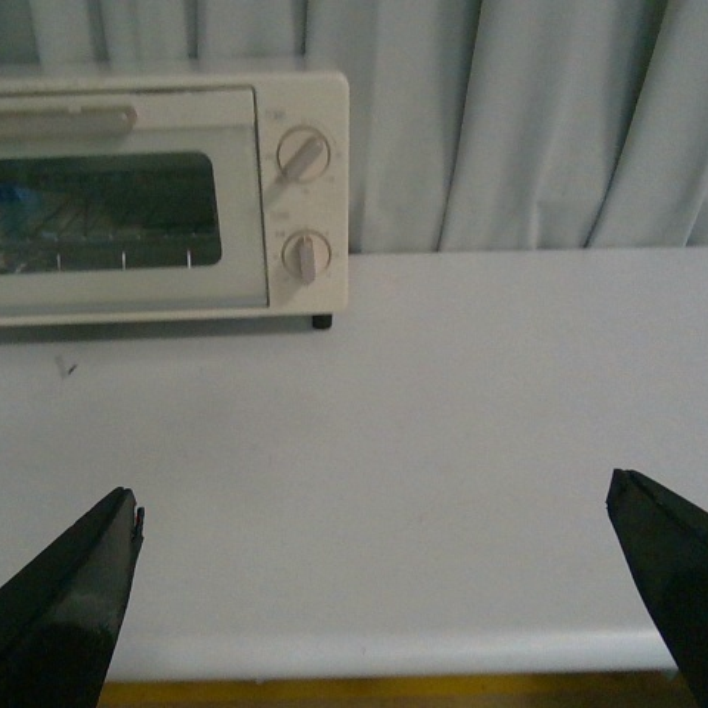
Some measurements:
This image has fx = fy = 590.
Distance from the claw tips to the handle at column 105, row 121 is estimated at 42.3 centimetres.
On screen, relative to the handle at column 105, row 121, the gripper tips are lower.
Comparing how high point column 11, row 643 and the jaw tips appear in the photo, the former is lower.
